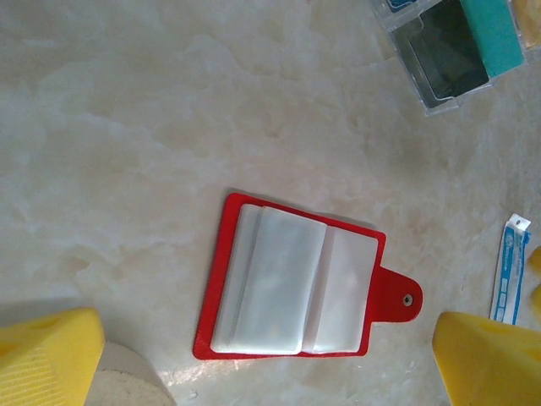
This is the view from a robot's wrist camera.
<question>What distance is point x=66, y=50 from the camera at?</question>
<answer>16.3 cm</answer>
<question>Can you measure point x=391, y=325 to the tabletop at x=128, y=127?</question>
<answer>28.9 cm</answer>
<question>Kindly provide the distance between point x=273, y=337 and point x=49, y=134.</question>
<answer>17.9 cm</answer>
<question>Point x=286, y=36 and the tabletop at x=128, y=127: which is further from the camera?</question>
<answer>point x=286, y=36</answer>
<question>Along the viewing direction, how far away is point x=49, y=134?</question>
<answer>16.0 cm</answer>
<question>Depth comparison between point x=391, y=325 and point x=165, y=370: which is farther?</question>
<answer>point x=391, y=325</answer>
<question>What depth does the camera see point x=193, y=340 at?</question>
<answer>20.5 cm</answer>
